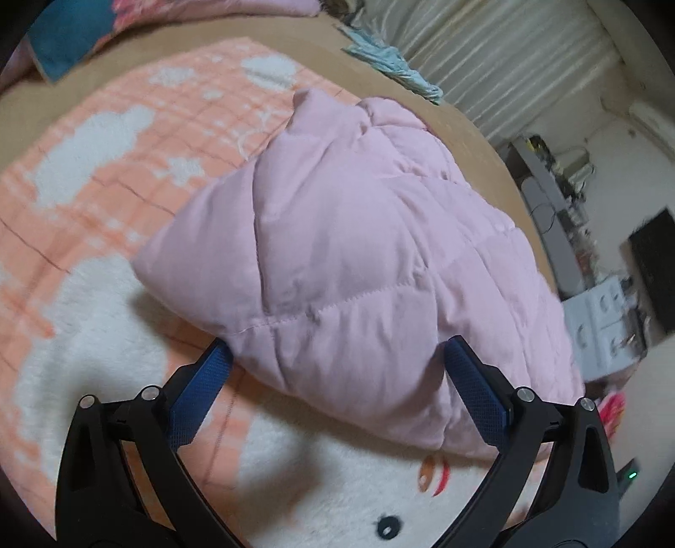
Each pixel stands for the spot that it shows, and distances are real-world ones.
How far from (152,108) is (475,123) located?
2709mm

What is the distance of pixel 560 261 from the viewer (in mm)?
1212

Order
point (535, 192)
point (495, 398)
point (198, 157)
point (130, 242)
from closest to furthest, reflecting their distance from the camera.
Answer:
point (495, 398) < point (130, 242) < point (198, 157) < point (535, 192)

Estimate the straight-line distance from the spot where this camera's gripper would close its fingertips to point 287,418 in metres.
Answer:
0.065

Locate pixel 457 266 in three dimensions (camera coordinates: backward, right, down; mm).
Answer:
(-129, 65, -1)

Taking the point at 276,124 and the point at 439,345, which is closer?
the point at 439,345

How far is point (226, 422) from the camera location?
0.119 metres

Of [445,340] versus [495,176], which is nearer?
[445,340]

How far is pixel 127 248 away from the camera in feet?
0.415

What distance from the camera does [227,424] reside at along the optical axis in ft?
0.389

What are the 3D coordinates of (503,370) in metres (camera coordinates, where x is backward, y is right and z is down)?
(-0.119, 0.096, 0.059)

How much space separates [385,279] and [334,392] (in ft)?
0.170

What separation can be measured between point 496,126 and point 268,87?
2.636 metres

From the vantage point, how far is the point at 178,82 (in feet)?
0.685

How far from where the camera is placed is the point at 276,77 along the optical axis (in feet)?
0.992

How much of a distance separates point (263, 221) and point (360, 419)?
9.8 centimetres

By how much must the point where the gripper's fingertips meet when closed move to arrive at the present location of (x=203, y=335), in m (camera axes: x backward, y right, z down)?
(-0.005, -0.078, 0.005)

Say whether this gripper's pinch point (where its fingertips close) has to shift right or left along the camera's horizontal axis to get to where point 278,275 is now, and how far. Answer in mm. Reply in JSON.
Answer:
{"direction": "left", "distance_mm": 21}

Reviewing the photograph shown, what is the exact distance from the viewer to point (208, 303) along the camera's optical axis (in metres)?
0.090

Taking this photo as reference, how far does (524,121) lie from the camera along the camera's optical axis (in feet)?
5.775

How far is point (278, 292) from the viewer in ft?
0.305

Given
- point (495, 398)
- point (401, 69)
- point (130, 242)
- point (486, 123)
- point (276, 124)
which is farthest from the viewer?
point (486, 123)

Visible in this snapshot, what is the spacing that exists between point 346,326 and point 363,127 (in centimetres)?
15.6

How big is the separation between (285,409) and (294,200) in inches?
4.79

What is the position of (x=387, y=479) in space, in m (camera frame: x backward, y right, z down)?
(-0.145, 0.038, 0.159)

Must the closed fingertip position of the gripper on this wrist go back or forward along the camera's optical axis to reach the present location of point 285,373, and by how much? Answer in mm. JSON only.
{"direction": "back", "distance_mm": 32}

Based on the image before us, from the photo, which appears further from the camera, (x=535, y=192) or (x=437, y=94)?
(x=535, y=192)
